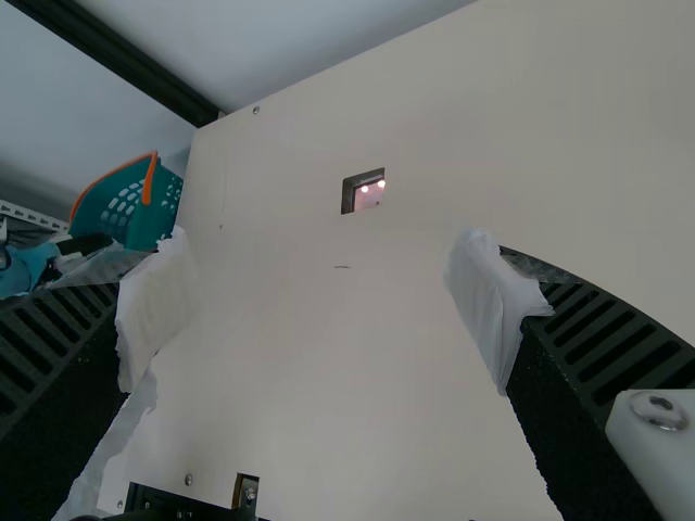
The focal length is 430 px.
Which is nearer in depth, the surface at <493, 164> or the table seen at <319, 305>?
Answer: The surface at <493, 164>.
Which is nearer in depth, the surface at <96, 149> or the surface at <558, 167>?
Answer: The surface at <558, 167>.
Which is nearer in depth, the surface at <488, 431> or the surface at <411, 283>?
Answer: The surface at <488, 431>.
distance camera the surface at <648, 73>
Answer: 383 mm.
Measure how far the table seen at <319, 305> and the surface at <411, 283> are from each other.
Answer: 122 mm.
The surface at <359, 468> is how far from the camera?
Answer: 429 mm.
